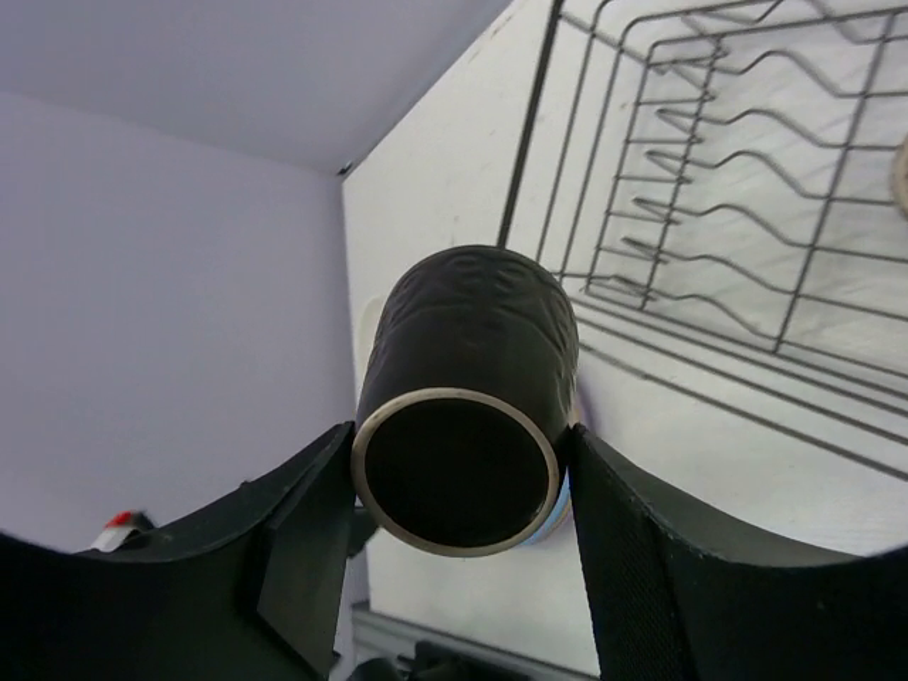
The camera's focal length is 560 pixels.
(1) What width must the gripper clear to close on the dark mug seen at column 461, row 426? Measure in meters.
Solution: My estimate is 0.049 m.
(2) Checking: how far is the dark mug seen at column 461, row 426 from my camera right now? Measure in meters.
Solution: Maybe 0.125 m.
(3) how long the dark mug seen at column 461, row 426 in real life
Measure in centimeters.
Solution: I'd put the dark mug seen at column 461, row 426 at 8.2 cm.
